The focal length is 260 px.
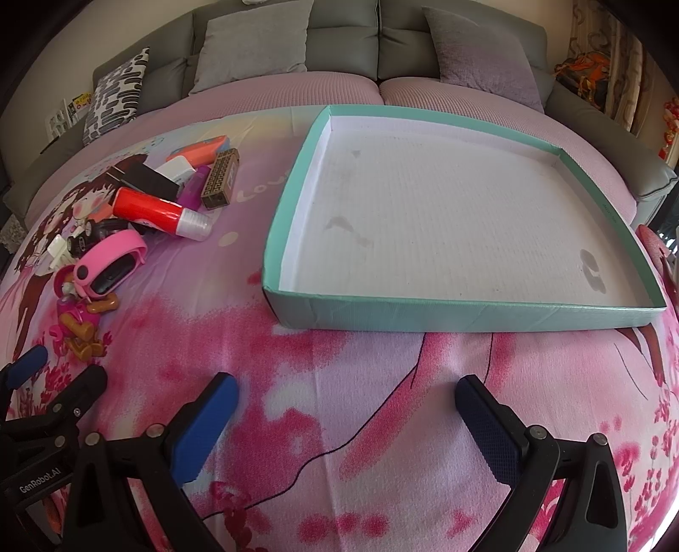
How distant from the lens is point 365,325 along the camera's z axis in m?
0.110

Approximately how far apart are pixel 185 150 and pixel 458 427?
322mm

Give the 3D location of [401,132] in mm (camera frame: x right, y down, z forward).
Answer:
(60, -175, 228)

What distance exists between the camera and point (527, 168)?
8.01 inches

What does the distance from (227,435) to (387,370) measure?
0.074 metres

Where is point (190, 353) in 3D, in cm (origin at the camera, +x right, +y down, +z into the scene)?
(-7.5, 2.6, 11.0)

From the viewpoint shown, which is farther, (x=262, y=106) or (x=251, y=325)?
(x=262, y=106)

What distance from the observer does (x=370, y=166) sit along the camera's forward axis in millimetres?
189

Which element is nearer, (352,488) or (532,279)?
(352,488)

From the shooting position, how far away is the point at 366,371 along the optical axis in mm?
108

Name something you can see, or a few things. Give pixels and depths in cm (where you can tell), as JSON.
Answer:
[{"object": "teal tray", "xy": [467, 314], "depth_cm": 9.9}, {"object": "red bottle", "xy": [148, 209], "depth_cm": 12.4}, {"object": "sofa", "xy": [339, 25]}]

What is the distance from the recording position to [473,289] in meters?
0.127

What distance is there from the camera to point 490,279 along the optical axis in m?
0.129

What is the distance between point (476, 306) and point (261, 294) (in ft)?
0.332

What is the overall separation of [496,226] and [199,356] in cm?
19.5

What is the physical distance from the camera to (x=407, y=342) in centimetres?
11.5

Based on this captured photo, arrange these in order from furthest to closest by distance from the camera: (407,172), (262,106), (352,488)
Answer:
1. (262,106)
2. (407,172)
3. (352,488)

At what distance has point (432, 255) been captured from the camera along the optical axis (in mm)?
139
